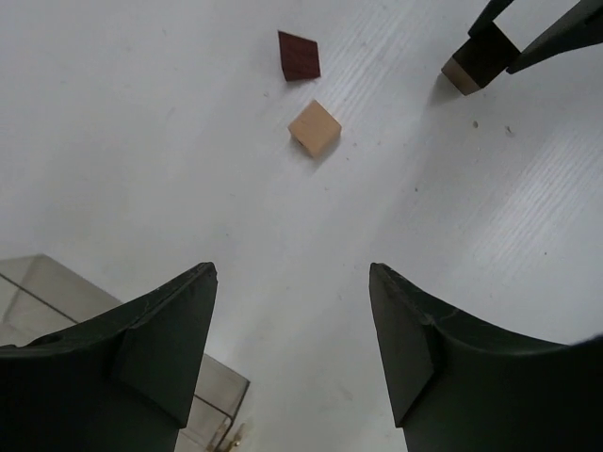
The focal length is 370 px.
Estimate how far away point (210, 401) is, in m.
0.324
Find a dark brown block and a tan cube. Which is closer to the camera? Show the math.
Dark brown block: at (488, 52), depth ≈ 23.1 cm
Tan cube: at (315, 127), depth ≈ 27.7 cm
Compare the depths: 23.1 < 27.7
Closer to the camera: dark brown block
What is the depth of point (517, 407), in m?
0.052
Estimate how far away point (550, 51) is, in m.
0.199
